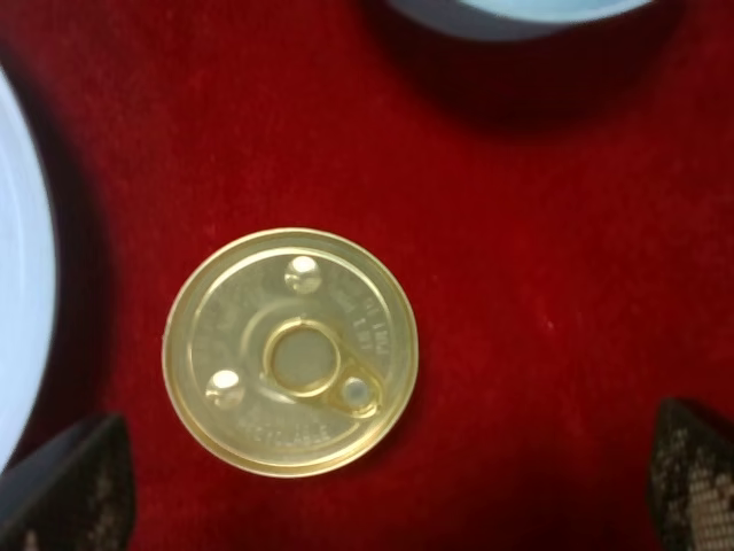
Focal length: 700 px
- camera range to the can at pixel (291, 335) (m): 0.182
- the can at pixel (291, 335) width, estimated (m): 0.066
